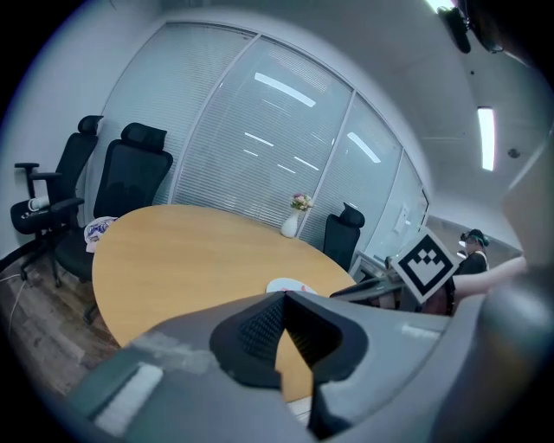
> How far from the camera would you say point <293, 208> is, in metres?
0.836 m.
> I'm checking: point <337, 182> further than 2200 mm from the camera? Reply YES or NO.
NO.
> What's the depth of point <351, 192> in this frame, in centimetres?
118.6 cm.
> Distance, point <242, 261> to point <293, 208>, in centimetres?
54.5 cm.
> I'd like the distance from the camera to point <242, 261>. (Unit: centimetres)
37.1 cm.
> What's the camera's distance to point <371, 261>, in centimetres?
127.7 cm.
